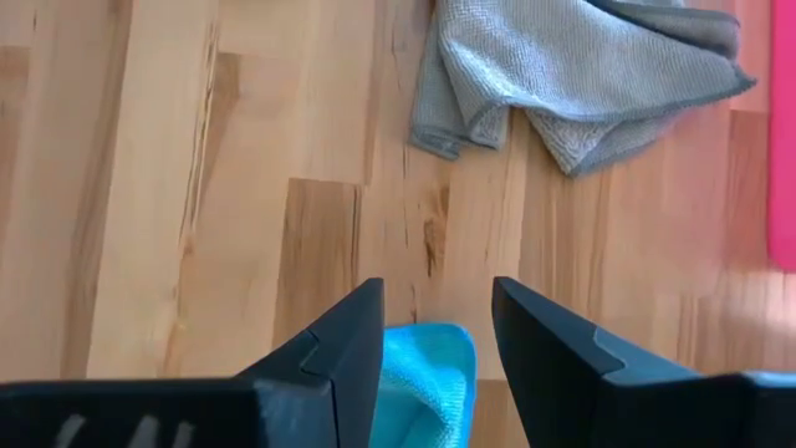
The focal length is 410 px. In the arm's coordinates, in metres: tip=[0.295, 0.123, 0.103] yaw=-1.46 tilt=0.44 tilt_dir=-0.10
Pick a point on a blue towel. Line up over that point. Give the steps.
Blue towel: at (427, 381)
Where the gripper would land: (401, 273)
Gap right in the picture: about 0.010 m
Gap up in the picture: about -0.049 m
Picture right, in the arm's axes = (cos(yaw), sin(yaw)) = (cos(-1.46), sin(-1.46)) = (0.111, -0.994)
Picture up, in the arm's axes = (-sin(yaw), cos(yaw)) = (0.994, 0.111)
Move = gap right * picture right + gap up * picture up = 0.010 * (0.111, -0.994) + (-0.049) * (0.994, 0.111) = (-0.048, -0.015) m
Goal = tip + move = (0.295, 0.123) + (-0.048, -0.015) = (0.247, 0.108) m
Distance to move = sqrt((-0.048)^2 + (-0.015)^2) = 0.050 m
Lined up already (within 0.02 m)? 0.050 >= 0.02, so no
